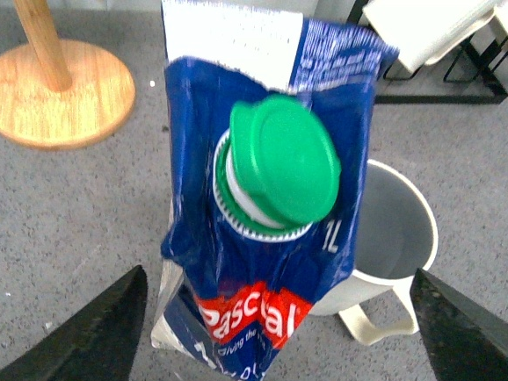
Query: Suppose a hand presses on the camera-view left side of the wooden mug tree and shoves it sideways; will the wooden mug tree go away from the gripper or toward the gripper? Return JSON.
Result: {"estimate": "toward the gripper"}
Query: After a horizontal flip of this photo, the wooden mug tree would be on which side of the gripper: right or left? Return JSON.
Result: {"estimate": "right"}
